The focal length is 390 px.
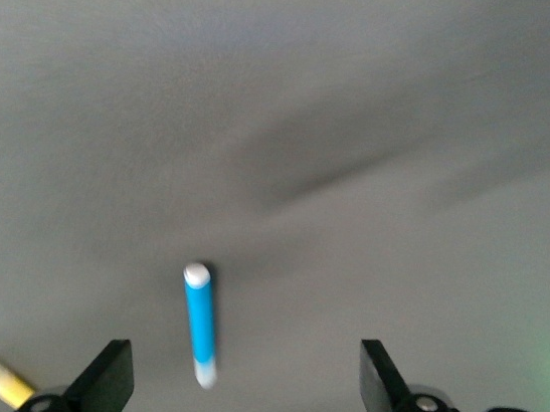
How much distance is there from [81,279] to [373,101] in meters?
0.20

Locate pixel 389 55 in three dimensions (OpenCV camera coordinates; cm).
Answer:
(4.8, -6.3, 16.6)

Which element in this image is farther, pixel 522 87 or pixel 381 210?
pixel 381 210

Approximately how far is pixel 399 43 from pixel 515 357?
0.975ft

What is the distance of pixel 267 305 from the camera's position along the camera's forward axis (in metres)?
0.26

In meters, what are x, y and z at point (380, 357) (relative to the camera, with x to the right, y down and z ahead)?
(0.036, 0.051, 0.131)

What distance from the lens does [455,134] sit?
191 mm

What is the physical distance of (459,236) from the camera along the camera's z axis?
0.23 m

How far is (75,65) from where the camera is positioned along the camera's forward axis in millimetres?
159

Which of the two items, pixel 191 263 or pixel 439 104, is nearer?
pixel 439 104

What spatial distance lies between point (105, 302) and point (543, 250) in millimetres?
284

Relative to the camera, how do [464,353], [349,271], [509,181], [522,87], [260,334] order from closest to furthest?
[522,87] → [509,181] → [349,271] → [260,334] → [464,353]

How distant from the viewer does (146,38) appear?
15.5 centimetres

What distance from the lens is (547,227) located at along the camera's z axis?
0.773 feet

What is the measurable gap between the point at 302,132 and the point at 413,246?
10.7cm

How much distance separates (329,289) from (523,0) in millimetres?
180

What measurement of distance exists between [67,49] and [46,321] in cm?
19.1

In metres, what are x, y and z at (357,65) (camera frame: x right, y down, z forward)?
(0.035, -0.060, 0.168)

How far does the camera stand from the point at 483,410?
39.1 centimetres

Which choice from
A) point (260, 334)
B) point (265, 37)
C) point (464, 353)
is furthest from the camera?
point (464, 353)

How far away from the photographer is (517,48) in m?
0.17

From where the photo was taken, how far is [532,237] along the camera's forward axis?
9.45 inches

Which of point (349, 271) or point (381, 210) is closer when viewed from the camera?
point (381, 210)
